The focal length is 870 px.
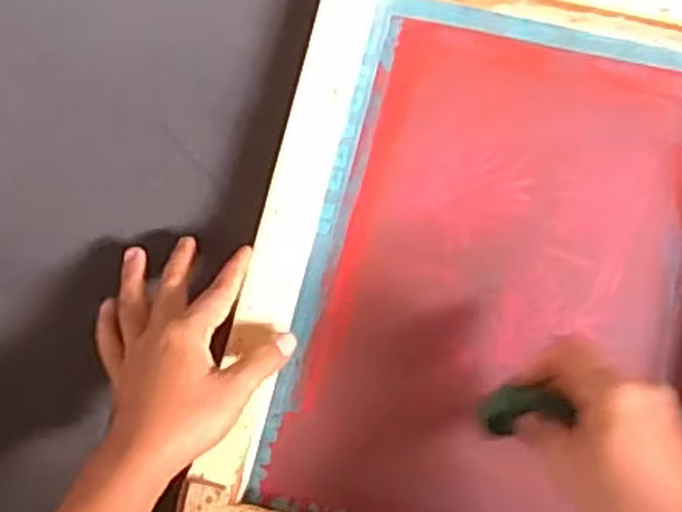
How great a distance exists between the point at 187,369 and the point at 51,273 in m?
0.173

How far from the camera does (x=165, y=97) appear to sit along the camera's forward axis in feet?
2.204

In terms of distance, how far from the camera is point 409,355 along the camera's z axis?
2.029 ft

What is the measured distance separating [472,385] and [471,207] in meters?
0.130

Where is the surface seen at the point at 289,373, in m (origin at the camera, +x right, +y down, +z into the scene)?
(-0.036, 0.085, 0.621)

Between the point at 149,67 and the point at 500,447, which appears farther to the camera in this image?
the point at 149,67

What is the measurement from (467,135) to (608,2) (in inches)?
5.38

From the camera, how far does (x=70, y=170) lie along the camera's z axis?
0.661 m

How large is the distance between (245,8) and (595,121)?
0.279m

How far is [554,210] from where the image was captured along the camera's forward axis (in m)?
0.632

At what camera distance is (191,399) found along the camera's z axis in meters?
0.535

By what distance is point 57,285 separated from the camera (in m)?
0.649

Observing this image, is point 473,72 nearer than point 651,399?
No

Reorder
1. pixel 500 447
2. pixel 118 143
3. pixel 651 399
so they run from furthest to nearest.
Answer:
pixel 118 143 → pixel 500 447 → pixel 651 399

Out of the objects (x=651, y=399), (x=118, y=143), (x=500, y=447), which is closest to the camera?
(x=651, y=399)

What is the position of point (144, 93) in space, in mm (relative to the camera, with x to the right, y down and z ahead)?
(-150, -123, 675)

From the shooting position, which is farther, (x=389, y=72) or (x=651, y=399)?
(x=389, y=72)

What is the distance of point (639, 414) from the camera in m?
0.459

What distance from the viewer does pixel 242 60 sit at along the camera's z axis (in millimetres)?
672

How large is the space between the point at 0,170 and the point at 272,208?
21.0 cm

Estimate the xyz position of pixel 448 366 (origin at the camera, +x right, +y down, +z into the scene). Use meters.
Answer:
(0.077, 0.080, 0.616)

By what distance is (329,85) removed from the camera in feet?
2.097

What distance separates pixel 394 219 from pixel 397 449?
0.549 feet
